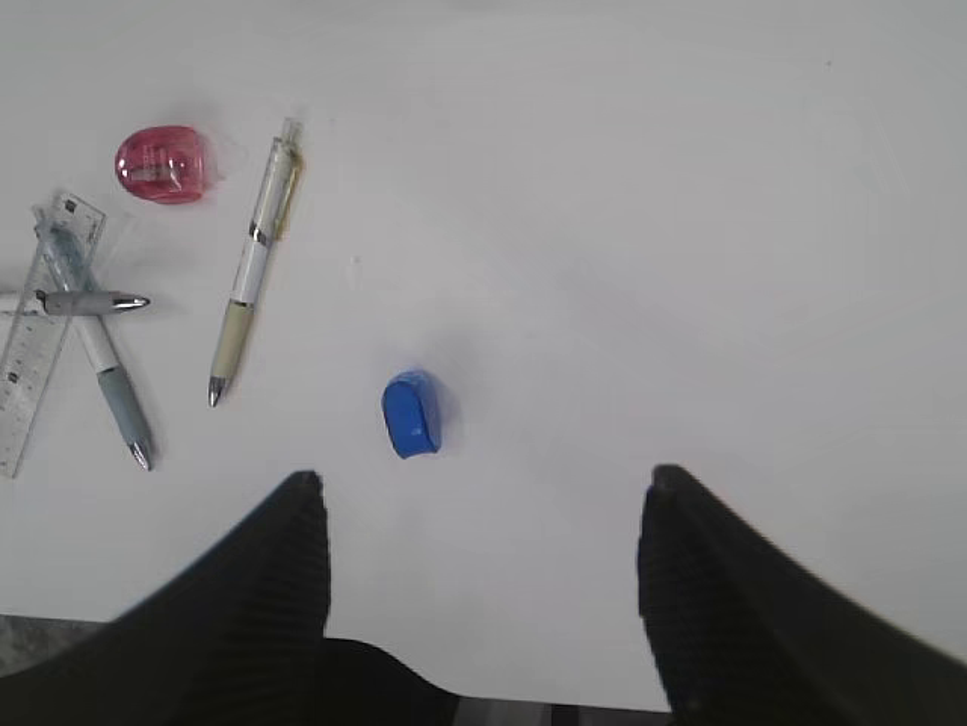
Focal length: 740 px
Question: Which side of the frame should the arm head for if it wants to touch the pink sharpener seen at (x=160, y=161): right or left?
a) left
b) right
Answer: a

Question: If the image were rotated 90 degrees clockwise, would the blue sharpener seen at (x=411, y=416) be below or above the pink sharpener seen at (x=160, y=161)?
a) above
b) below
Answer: b

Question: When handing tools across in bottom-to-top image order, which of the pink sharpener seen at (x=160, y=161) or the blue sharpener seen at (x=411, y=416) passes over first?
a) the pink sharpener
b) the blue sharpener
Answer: b

